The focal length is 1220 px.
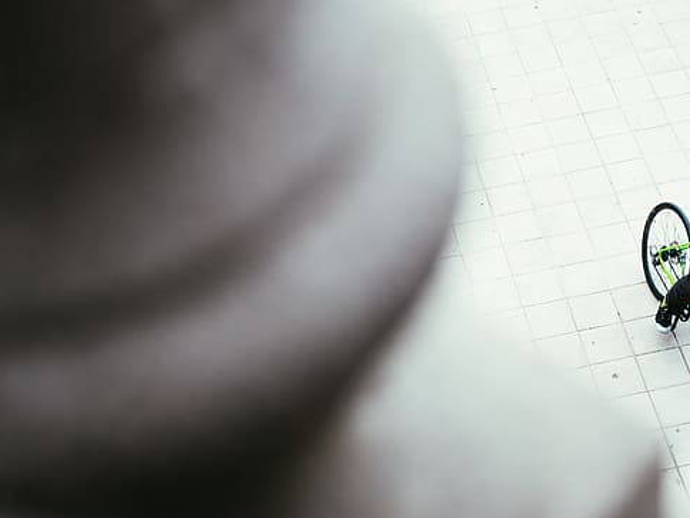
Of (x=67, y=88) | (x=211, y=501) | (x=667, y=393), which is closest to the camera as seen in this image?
(x=67, y=88)

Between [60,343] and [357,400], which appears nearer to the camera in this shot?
[60,343]

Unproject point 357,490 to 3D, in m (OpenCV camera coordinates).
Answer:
(0.01, 0.23, 1.21)

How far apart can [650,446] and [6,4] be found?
0.83 meters

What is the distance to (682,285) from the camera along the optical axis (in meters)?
6.75

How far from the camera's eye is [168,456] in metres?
0.85

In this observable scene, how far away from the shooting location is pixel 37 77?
823 mm

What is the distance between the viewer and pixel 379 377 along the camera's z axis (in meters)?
1.21

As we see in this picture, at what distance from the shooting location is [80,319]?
845 mm

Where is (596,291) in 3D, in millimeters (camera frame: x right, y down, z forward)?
(1542, 196, 7394)

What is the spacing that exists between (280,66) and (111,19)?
13 centimetres

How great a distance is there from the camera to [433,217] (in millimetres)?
907

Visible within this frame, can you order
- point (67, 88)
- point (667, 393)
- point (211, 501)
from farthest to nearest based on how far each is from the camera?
point (667, 393)
point (211, 501)
point (67, 88)

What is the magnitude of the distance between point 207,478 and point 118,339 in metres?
0.14

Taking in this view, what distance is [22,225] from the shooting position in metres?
0.85

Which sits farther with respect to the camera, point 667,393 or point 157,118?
point 667,393

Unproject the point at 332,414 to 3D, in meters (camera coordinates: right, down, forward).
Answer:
(-0.01, 0.13, 1.05)

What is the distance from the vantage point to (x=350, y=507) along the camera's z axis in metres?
1.20

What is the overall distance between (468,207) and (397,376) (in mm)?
6736

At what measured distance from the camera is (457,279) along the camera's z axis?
7.69 m

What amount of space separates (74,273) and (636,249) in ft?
22.9

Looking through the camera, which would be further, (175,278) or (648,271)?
(648,271)

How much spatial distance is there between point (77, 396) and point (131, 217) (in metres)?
0.13
